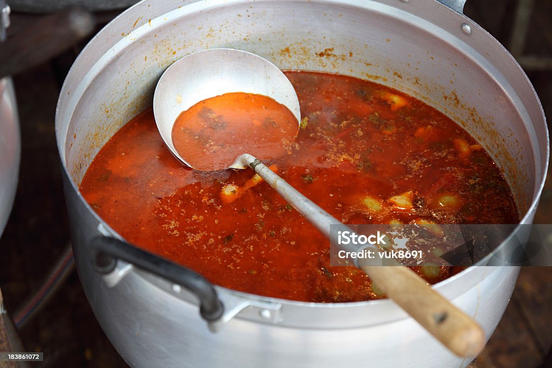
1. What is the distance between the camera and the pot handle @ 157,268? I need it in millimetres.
590 mm
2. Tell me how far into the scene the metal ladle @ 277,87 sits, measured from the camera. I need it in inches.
34.8 in
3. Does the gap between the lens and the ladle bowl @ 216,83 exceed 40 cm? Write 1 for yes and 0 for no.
1
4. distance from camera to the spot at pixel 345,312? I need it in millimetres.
607 mm
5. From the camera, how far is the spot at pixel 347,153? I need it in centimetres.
84.1 cm
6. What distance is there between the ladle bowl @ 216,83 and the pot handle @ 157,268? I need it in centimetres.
33.7 cm
